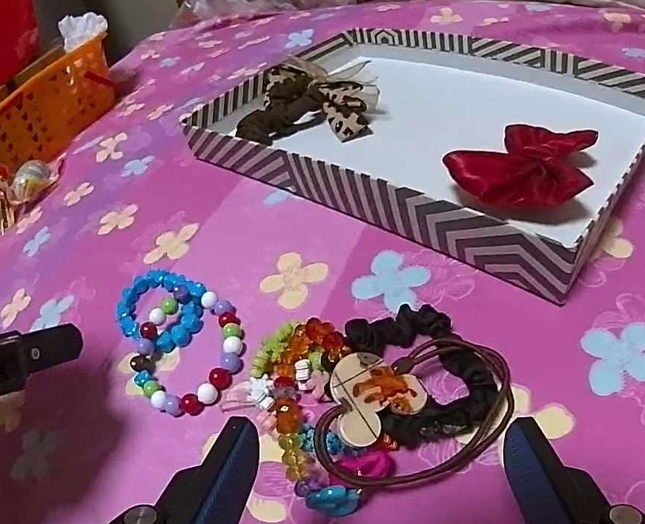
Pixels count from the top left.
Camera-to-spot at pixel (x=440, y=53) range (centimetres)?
39.8 cm
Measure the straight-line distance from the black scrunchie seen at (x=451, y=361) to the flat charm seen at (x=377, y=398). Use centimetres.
3.9 cm
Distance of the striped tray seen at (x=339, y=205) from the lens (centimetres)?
27.0 cm
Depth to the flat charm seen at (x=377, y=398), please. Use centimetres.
15.8 cm
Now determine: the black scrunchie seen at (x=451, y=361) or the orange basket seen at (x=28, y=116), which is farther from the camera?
the orange basket
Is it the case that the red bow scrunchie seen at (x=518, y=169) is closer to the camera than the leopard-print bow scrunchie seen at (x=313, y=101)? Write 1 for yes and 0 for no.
1
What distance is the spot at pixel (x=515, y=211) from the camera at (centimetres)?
23.6 cm
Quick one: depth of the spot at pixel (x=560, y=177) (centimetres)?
21.4 cm
